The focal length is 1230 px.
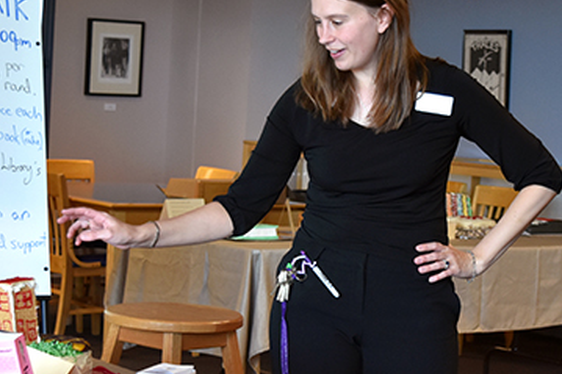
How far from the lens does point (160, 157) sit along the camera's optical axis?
10389 millimetres

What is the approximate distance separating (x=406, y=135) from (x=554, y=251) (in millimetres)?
3491

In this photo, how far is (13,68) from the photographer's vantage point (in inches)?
99.9

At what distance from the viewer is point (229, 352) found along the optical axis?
3.71 meters

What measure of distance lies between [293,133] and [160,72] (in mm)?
8069

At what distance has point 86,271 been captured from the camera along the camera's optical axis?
21.0 ft

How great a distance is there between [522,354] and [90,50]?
5.21m

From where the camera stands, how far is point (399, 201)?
7.39 feet

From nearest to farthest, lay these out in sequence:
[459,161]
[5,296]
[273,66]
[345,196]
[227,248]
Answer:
[5,296]
[345,196]
[227,248]
[459,161]
[273,66]

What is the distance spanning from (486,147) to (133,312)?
1638 millimetres

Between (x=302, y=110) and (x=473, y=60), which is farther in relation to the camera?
(x=473, y=60)

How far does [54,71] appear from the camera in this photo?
32.2ft

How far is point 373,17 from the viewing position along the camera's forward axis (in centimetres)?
221

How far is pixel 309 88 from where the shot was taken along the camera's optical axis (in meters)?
2.31

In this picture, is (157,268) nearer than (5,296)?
No

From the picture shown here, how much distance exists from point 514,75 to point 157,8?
11.2 feet

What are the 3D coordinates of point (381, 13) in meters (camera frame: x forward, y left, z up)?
(2.21, -0.18, 0.31)

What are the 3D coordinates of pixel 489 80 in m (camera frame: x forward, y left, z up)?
(8.28, -1.41, 0.72)

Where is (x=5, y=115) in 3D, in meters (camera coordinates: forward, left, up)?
(2.54, 0.55, 0.14)

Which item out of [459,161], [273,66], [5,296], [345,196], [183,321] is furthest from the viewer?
[273,66]

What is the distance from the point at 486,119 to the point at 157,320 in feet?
5.06

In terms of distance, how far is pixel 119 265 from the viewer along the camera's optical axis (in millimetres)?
5291

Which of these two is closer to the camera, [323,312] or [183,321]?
[323,312]
